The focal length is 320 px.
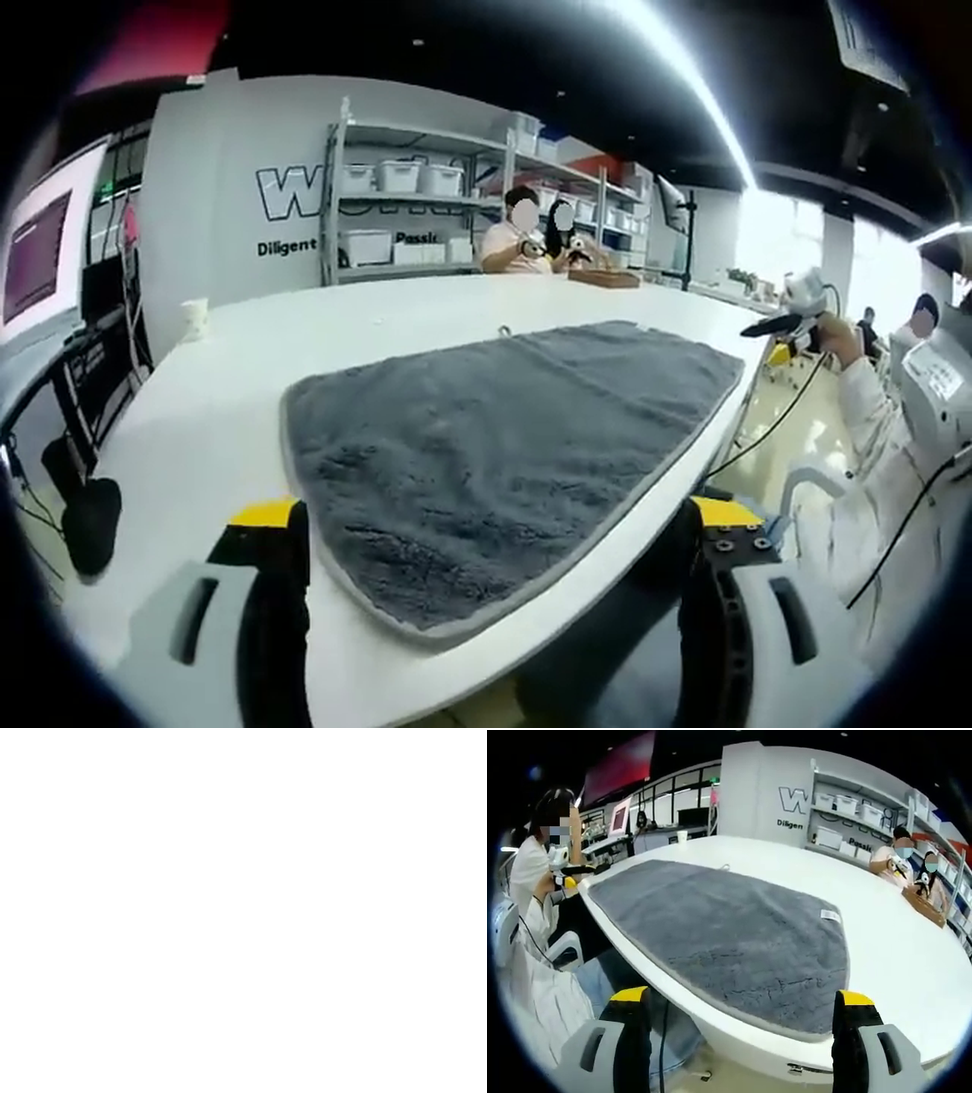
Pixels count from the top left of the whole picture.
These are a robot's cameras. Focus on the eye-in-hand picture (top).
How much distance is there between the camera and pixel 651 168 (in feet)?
14.711

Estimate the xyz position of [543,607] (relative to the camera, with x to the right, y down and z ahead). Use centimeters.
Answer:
(2.6, 12.6, 12.9)

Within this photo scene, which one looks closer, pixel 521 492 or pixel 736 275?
pixel 521 492

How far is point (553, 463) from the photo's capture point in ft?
0.778

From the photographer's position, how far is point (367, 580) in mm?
129

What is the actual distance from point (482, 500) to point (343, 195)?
2362 mm

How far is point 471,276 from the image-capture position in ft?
4.475

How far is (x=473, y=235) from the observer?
3.181 m

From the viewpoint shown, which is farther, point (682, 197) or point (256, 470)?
point (682, 197)

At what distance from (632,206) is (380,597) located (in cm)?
560.8

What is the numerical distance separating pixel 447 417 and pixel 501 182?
127.86 inches

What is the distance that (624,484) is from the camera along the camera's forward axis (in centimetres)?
21.4

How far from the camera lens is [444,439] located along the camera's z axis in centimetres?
25.9

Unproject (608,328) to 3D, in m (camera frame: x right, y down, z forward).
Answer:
(0.242, -0.074, 0.638)

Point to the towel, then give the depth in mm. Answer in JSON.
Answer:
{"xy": [486, 441], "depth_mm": 259}

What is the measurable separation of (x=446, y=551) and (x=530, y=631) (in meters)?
0.065

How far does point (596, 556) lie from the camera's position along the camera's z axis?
0.161 meters

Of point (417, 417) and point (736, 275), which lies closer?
point (417, 417)
